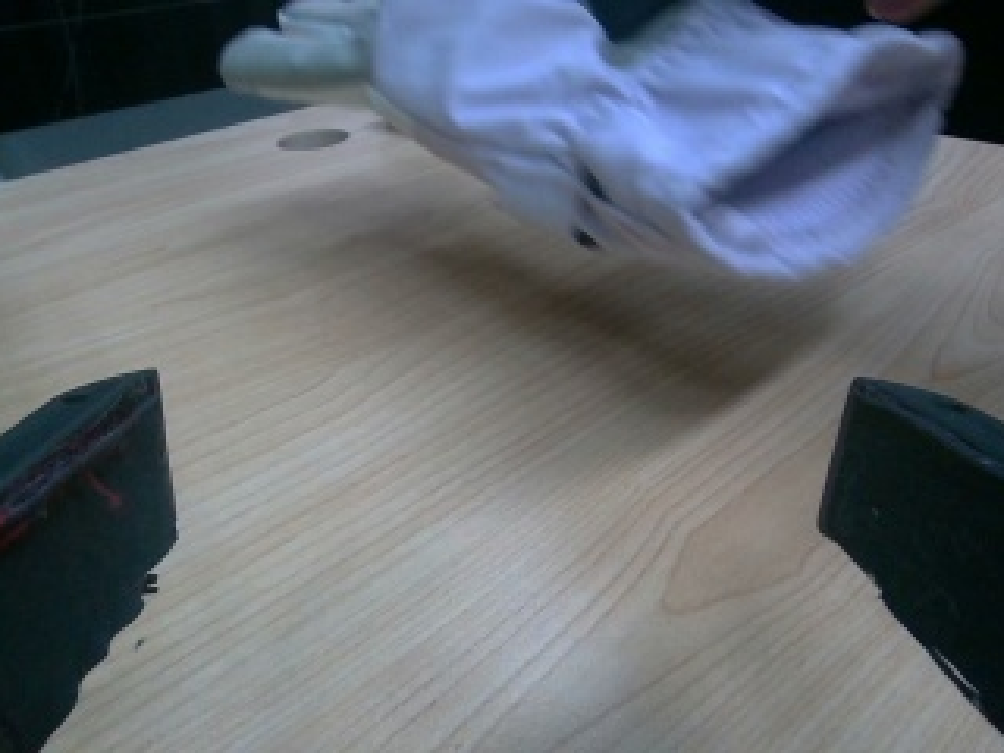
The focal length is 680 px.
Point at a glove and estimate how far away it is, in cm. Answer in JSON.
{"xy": [688, 167], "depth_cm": 16.2}
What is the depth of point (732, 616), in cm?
14.7
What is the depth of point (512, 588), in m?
0.157
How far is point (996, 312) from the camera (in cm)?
23.6
